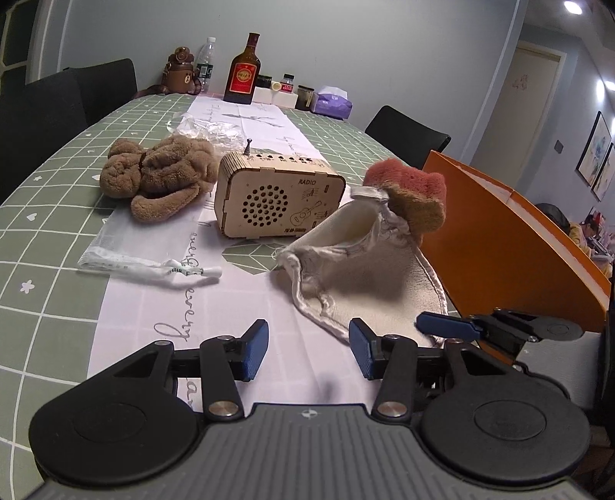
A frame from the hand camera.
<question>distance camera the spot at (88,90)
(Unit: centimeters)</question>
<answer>Around 40.2 centimeters.</answer>
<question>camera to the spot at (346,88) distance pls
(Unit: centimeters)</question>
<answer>Around 104.6 centimeters.</answer>
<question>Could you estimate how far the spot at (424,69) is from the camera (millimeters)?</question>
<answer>Around 1046 millimeters.</answer>
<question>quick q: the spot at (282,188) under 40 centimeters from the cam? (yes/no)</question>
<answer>Yes.</answer>
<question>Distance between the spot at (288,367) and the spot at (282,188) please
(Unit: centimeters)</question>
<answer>Around 14.6 centimeters.</answer>
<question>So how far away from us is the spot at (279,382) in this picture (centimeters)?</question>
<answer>Around 16.0 centimeters.</answer>
